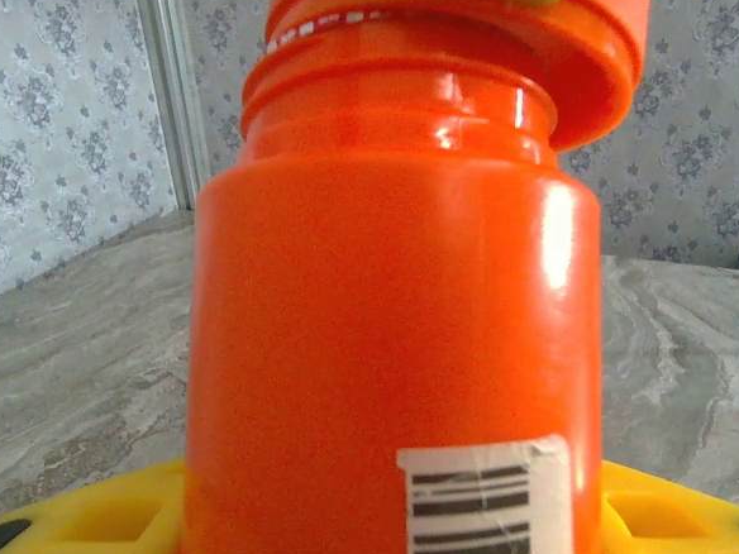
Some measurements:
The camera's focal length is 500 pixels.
How much more distant than the barcode label near (489, 515) is the spot at (58, 233) (metres)? A rough figure will do.
=> 0.51
How far is the orange bottle near (394, 338) from where the picture was taken (metres)? A rough figure will do.
=> 0.05
What is the depth value of the spot at (651, 315) (metres)? A rough figure will do.
=> 0.44
Is the spot at (149, 208) more in the foreground than the spot at (134, 430)? (yes/no)
=> No
